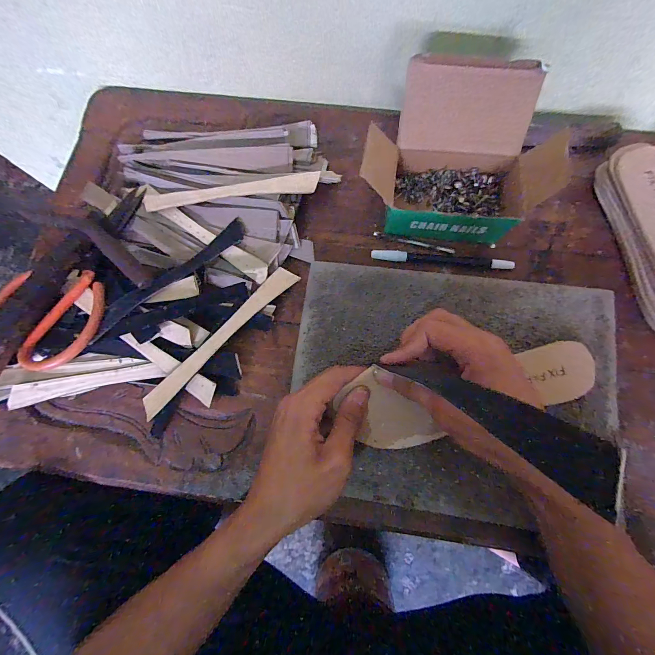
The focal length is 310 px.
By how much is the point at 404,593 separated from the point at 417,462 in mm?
541

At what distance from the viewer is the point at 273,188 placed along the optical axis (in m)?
0.324

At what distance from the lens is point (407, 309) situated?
0.998 ft

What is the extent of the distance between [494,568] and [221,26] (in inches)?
38.58

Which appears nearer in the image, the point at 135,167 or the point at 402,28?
the point at 402,28

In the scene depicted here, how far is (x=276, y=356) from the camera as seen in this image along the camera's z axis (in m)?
0.323

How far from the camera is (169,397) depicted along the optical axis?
0.283 metres

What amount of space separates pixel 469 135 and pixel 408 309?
17.7 cm

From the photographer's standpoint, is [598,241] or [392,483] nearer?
[392,483]

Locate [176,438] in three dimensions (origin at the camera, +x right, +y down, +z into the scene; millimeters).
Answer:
(-148, 109, 306)

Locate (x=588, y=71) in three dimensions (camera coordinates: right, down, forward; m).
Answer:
(0.263, -0.258, 0.314)

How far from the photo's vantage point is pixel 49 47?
37.7 centimetres

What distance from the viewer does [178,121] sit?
0.387m

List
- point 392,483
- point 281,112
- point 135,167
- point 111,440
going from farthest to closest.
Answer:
point 281,112 > point 135,167 > point 111,440 > point 392,483

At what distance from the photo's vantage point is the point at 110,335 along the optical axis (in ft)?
0.960

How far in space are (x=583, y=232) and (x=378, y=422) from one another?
1.002ft

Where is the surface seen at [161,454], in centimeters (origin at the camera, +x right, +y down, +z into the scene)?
(-16.2, 12.4, 30.4)

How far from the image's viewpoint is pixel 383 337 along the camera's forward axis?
0.984 ft

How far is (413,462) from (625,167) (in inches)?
13.90

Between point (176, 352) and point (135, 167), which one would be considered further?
point (135, 167)

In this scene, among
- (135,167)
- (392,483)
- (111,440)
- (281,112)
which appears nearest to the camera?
(392,483)

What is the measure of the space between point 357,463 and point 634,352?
29.4cm

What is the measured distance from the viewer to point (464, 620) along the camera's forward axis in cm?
35.7
